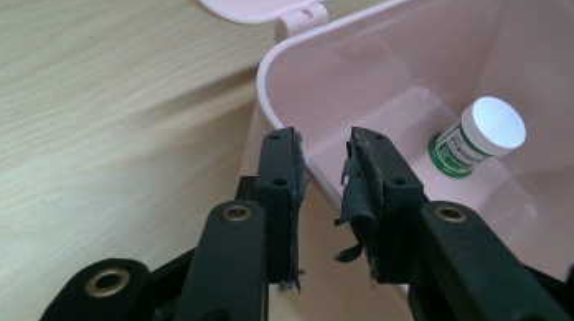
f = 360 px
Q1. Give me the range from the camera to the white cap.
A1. 0.235 m, roughly.

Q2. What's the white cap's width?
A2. Around 0.037 m across.

